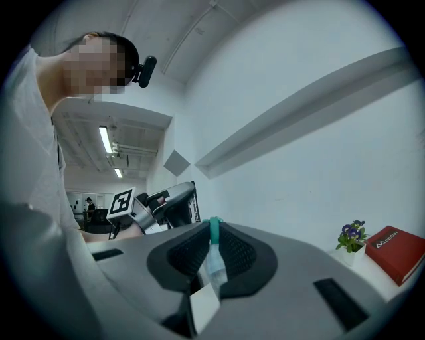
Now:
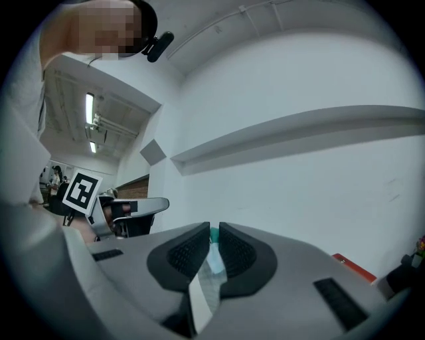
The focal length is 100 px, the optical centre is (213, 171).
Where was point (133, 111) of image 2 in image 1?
[148, 132]
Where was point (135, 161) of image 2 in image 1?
[161, 176]
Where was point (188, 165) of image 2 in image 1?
[213, 167]
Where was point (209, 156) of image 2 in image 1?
[232, 152]
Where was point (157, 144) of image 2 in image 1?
[178, 154]
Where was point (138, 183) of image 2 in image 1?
hidden
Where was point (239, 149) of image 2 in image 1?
[262, 137]
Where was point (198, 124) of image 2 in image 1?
[214, 123]
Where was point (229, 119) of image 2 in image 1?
[244, 109]
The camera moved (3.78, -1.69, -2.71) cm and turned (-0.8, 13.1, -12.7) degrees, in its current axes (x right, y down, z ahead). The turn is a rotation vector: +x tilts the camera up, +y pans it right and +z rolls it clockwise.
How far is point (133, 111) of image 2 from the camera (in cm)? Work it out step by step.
Match in image 1: (148, 132)
Lens distortion: too large to triangulate
Estimated depth ≈ 195.6 cm
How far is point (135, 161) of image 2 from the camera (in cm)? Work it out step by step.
Match in image 1: (161, 176)
Lens distortion: too large to triangulate
Estimated depth ≈ 183.7 cm
